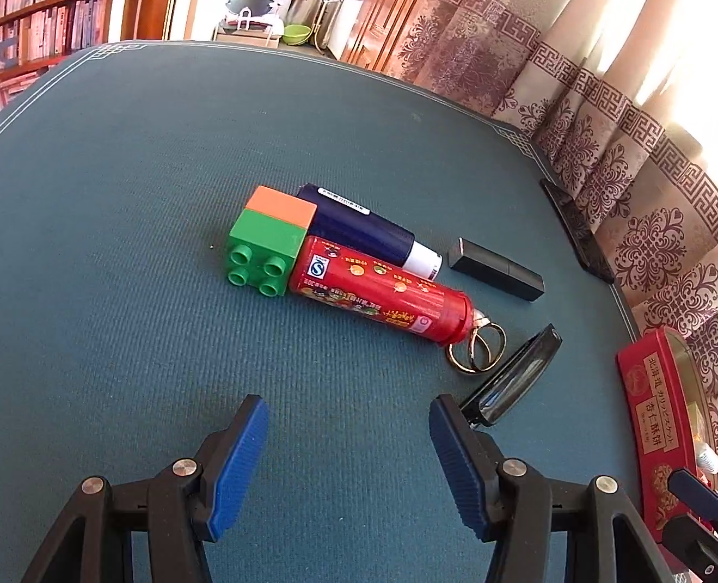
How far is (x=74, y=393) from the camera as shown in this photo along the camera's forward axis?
9.7 centimetres

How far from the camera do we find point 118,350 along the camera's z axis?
11.6cm

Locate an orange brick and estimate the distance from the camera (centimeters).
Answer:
[284,206], 15.4 centimeters

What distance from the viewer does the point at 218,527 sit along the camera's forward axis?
0.06m

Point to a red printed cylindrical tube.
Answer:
(379, 293)

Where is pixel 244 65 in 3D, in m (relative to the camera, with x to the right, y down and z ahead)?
(-0.130, -0.271, 0.313)

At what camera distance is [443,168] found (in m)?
0.31

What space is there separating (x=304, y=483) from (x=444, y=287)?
0.11 m

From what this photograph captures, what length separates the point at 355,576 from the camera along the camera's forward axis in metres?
0.10

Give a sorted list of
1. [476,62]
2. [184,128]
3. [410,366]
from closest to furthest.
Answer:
[410,366] → [184,128] → [476,62]

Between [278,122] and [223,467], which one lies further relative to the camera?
[278,122]

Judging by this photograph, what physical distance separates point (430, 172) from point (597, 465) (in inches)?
11.25

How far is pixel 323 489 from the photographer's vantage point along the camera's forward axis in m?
0.12

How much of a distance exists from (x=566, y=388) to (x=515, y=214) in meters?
0.19

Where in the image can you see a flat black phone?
(578, 230)

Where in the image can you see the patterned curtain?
(651,181)

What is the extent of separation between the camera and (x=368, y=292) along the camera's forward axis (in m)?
0.15

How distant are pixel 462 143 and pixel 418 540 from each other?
0.41 meters

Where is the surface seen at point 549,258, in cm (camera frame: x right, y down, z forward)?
(19.2, -3.6, 29.8)

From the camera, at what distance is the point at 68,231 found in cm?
13.3

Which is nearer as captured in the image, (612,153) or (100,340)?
(100,340)
